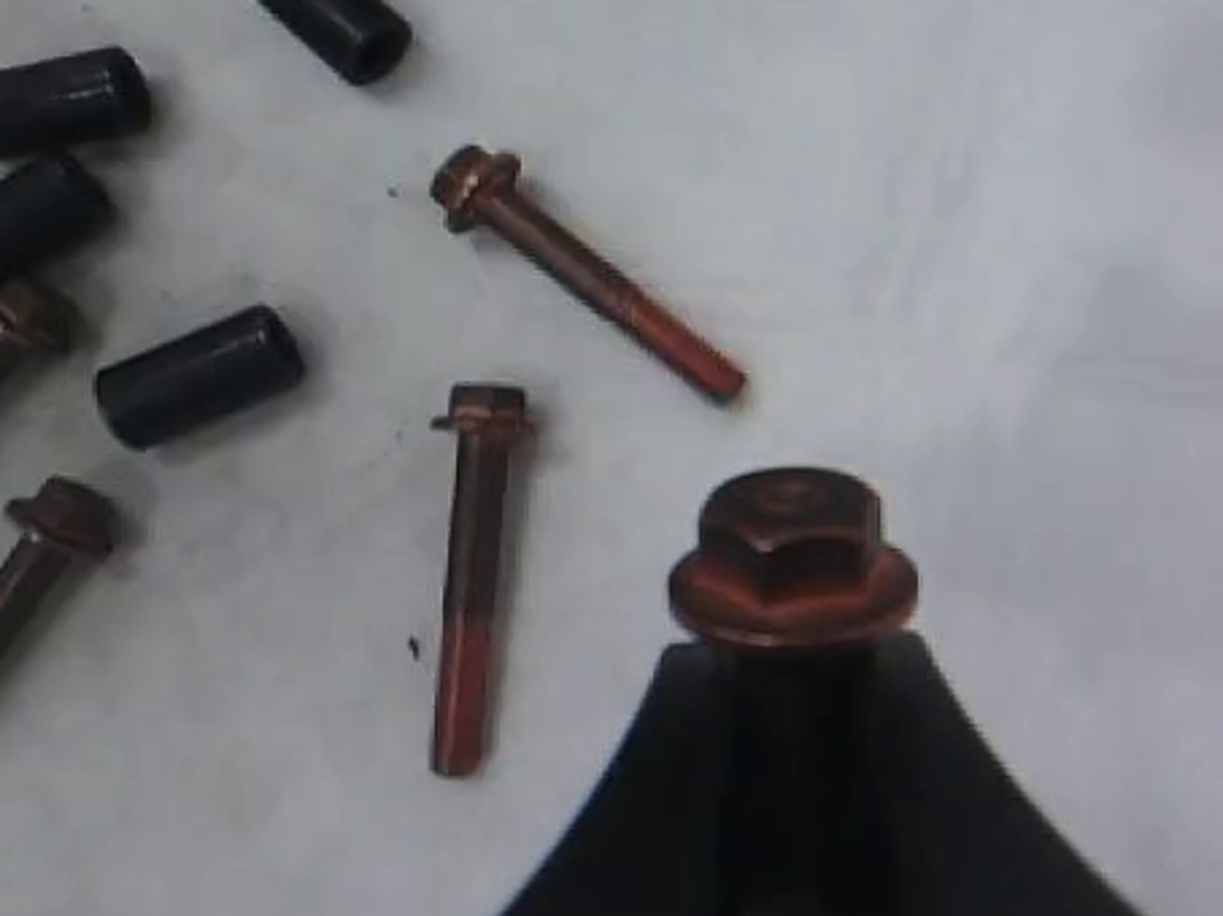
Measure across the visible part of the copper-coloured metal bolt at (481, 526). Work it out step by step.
Real size ≈ 7.0 cm
Opposite edges: (481, 385), (481, 760)
Apparent size = 760 - 385 = 375 px
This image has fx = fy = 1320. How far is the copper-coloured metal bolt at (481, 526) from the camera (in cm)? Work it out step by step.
Depth = focal length · real size / apparent size = 1320 · 7.0 / 375 = 24.6 cm
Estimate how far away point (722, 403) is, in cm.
25.7
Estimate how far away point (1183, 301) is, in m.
0.26
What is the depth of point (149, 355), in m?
0.24
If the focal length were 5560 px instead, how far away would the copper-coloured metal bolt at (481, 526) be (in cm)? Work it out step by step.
Depth = focal length · real size / apparent size = 5560 · 7.0 / 375 = 103.8 cm
